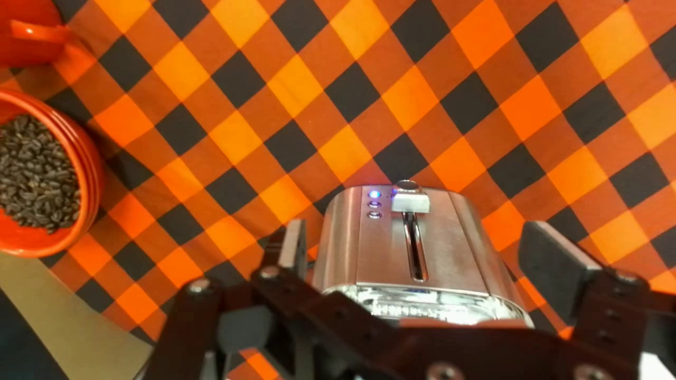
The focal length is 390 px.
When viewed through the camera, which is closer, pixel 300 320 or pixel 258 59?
pixel 300 320

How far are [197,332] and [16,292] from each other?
2.728 feet

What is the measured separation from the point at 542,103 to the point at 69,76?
0.453m

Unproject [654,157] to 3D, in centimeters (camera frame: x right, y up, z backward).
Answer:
(28.7, 3.1, -35.4)

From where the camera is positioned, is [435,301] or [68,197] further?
[68,197]

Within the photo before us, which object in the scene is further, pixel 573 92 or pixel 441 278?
pixel 573 92

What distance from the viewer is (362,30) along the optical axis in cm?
34.4

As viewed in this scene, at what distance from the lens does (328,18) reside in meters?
0.344

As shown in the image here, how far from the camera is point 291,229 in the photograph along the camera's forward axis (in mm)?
147

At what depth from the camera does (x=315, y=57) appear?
0.356m

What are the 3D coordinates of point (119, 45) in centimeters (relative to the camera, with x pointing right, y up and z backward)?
(-21.1, 14.0, -37.1)

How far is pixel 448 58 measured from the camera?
1.130 feet

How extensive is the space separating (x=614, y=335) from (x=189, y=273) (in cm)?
43.5

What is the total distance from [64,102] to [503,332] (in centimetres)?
45.3

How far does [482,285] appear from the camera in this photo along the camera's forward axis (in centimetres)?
24.4

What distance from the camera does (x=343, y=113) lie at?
37.0 cm

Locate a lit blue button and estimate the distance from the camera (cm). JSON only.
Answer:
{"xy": [374, 193], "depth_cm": 35.4}

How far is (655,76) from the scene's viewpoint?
0.332 metres
